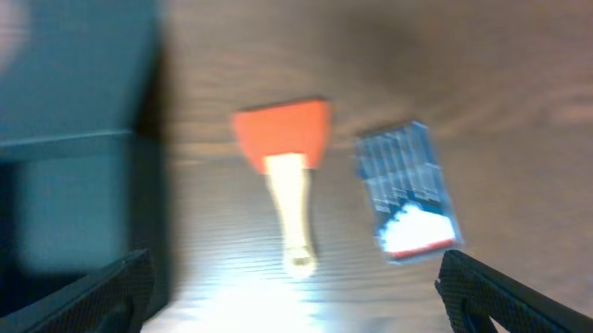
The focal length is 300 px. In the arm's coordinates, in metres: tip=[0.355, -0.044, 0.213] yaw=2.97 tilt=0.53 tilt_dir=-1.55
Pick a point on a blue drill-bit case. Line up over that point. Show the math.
Blue drill-bit case: pixel (417, 230)
Going straight down, the gripper lands at: (319, 217)
Gap right in the picture ~ 0.099 m
Gap up in the picture ~ -0.012 m
Picture right, in the arm's axes = (cos(yaw), sin(yaw)) = (cos(2.97), sin(2.97)) = (-0.985, 0.171)
Picture up, in the arm's axes = (-sin(yaw), cos(yaw)) = (-0.171, -0.985)
Move = gap right * picture right + gap up * picture up = 0.099 * (-0.985, 0.171) + (-0.012) * (-0.171, -0.985) = (-0.095, 0.029) m
Goal = tip + move = (0.355, -0.044) + (-0.095, 0.029) = (0.260, -0.015) m
Distance to move = sqrt((-0.095)**2 + 0.029**2) = 0.099 m
Lined up before moving (within 0.02 m)? 0.099 >= 0.02, so no
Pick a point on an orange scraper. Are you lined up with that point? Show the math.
Orange scraper: pixel (283, 129)
Going straight down, the gripper lands at: (319, 217)
Gap right in the picture ~ -0.037 m
Gap up in the picture ~ 0.092 m
Picture right, in the arm's axes = (cos(yaw), sin(yaw)) = (cos(2.97), sin(2.97)) = (-0.985, 0.171)
Picture up, in the arm's axes = (-sin(yaw), cos(yaw)) = (-0.171, -0.985)
Move = gap right * picture right + gap up * picture up = -0.037 * (-0.985, 0.171) + 0.092 * (-0.171, -0.985) = (0.021, -0.097) m
Goal = tip + move = (0.355, -0.044) + (0.021, -0.097) = (0.376, -0.141) m
Distance to move = sqrt(0.021**2 + (-0.097)**2) = 0.099 m
Lined up (within 0.02 m)? 0.099 >= 0.02, so no
